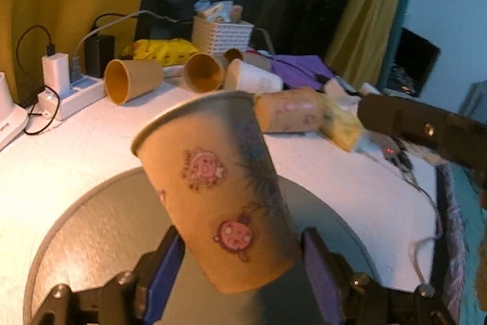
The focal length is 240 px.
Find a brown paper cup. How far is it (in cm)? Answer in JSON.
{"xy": [204, 157], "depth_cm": 8.6}
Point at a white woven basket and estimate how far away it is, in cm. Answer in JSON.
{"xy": [213, 38], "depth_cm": 39.8}
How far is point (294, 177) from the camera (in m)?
0.28
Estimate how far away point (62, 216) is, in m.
0.17
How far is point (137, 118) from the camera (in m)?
0.30
